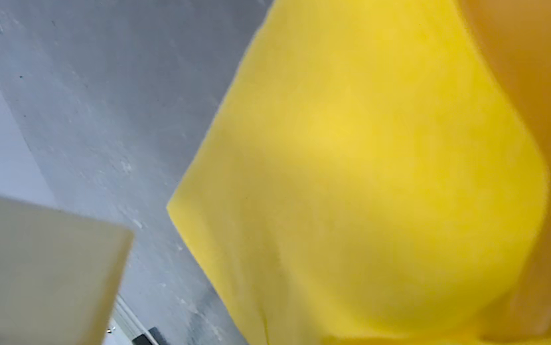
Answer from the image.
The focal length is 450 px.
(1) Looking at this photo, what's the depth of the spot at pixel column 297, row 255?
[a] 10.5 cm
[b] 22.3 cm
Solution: a
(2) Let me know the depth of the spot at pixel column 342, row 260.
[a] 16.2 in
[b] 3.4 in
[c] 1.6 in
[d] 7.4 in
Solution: b
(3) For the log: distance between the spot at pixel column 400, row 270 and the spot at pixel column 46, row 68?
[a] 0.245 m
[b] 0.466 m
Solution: a
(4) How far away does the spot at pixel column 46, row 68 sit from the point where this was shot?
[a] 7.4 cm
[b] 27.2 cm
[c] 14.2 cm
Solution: b
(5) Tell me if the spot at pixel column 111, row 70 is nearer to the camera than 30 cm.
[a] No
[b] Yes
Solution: b
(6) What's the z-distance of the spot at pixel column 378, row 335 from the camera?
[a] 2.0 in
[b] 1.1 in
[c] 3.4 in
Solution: c
